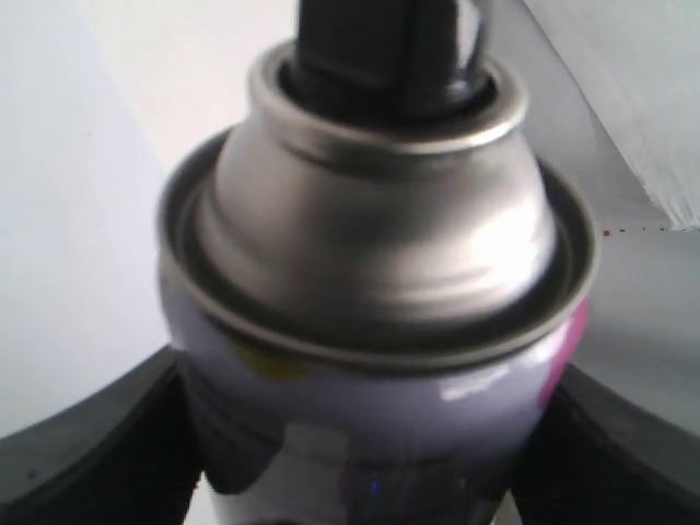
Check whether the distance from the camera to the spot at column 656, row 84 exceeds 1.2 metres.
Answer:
no
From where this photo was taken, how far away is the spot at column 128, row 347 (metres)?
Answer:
0.21 metres
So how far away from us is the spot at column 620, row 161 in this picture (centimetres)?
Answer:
68 centimetres
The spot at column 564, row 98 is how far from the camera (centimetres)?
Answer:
68 centimetres
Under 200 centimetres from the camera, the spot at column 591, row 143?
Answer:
yes
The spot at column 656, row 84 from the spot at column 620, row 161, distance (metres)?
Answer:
0.10 metres
